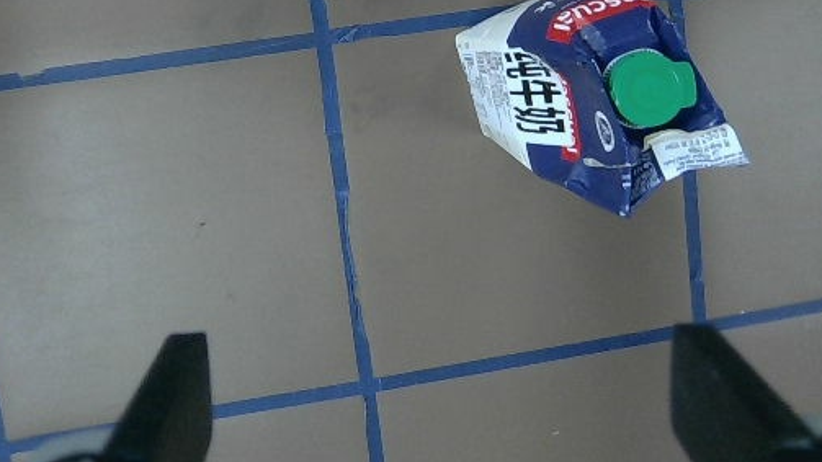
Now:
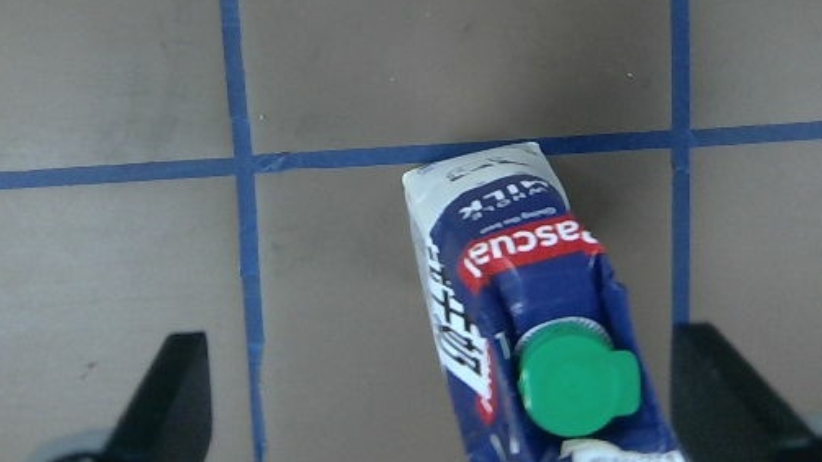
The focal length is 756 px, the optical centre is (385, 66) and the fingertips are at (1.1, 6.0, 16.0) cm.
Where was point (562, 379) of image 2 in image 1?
[641, 85]
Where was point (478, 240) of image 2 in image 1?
[561, 12]
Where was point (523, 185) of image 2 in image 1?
out of view
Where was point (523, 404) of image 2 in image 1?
[616, 106]
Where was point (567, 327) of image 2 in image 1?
[639, 53]
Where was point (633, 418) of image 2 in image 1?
[693, 109]
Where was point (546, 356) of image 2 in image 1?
[628, 70]
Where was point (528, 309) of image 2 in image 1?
[609, 46]
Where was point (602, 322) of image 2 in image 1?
[661, 50]
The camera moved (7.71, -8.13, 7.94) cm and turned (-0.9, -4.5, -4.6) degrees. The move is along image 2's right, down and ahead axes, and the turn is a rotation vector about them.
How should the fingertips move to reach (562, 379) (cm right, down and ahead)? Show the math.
Match in image 1: (641, 85)
Lens distortion: small
With the camera's turn undone = (641, 85) rotated by (0.9, 4.5, 4.6) degrees = (707, 97)
Parallax in y = 97 - 379 = -282 px
Pixels from centre = 97 - 66 = 31 px
Depth = (focal length · move down - pixels from centre · move ahead) / parallax = (756 · (-8.13) - 31 · 7.94) / (-282) = (-6146.28 - 246.14) / (-282) = -6392.42 / (-282) = 22.7 cm
Right of the camera = (x - centre x) · depth / focal length = (562 - 385) · 22.7 / 756 = 5.3 cm
Down from the camera = (y - centre y) · depth / focal length = (379 - 66) · 22.7 / 756 = 9.4 cm
Offset = (right, down, depth) - fingertips = (5.3, 9.4, 22.7) - (1.1, 6.0, 16.0) = (4.2, 3.4, 6.7) cm
Between the fingers? no
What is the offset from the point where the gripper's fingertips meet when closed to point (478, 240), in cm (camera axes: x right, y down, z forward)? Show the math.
Match in image 1: (561, 12)
Lens distortion: small
With the camera's turn undone = (561, 12) rotated by (0.9, 4.5, 4.6) degrees = (629, 16)
Parallax in y = 16 - 240 = -224 px
Pixels from centre = 16 - 66 = -50 px
Depth = (focal length · move down - pixels from centre · move ahead) / parallax = (756 · (-8.13) - (-50) · 7.94) / (-224) = (-6146.28 - (-397)) / (-224) = -5749.28 / (-224) = 25.7 cm
Right of the camera = (x - centre x) · depth / focal length = (478 - 385) · 25.7 / 756 = 3.2 cm
Down from the camera = (y - centre y) · depth / focal length = (240 - 66) · 25.7 / 756 = 5.9 cm
Offset = (right, down, depth) - fingertips = (3.2, 5.9, 25.7) - (1.1, 6.0, 16.0) = (2.1, -0.1, 9.7) cm
Between the fingers? no
